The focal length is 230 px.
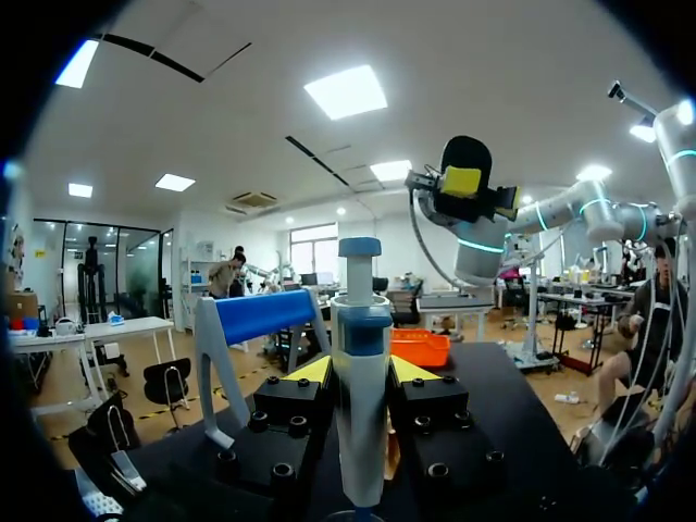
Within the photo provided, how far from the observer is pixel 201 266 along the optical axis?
4.011 meters

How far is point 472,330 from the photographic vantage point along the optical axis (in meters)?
3.618

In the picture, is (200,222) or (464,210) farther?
(200,222)

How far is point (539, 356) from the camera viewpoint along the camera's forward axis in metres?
1.794

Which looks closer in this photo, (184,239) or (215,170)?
(215,170)

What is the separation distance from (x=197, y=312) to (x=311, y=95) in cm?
202.6

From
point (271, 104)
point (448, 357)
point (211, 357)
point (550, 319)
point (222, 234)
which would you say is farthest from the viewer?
point (222, 234)

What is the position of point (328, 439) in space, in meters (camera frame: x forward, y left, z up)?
(0.337, 0.055, -0.304)

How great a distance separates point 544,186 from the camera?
312.3cm

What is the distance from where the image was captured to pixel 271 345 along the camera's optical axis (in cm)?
295.3

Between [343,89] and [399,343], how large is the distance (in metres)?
1.942

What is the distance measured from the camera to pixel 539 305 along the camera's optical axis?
417.4 cm

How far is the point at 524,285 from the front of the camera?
3981 mm

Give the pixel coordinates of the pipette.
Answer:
[361,327]

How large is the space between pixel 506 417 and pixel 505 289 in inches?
193.38

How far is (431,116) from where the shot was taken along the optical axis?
1960mm

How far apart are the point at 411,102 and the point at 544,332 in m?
3.891

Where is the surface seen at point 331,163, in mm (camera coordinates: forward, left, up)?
(3034, 403, 1554)
